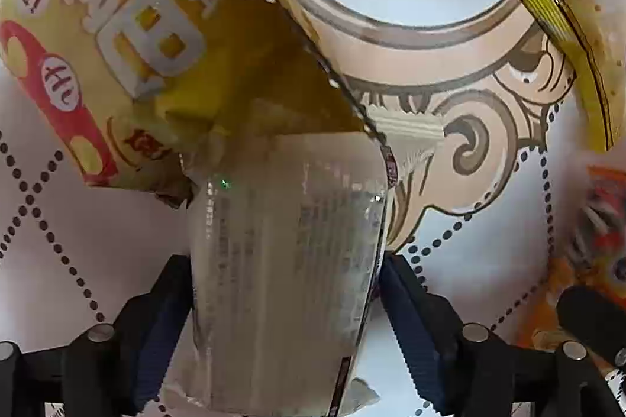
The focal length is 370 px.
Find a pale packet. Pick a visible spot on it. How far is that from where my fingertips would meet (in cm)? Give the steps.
Where the fingertips would meet: pixel (281, 259), depth ≈ 13.1 cm
Pale packet: pixel (283, 283), depth ≈ 8.6 cm
Ahead = object depth − fingertip depth = 8.6 − 13.1 = -4.5 cm
Right of the fingertips ≈ 0.0 cm
Down from the fingertips ≈ -0.6 cm
Total distance = √(ahead² + right² + down²) = √((-4.5)² + 0.0² + (-0.6)²) = 4.5 cm
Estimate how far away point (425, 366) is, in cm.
6.7
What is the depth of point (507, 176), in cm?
10.1
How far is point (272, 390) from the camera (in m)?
0.092
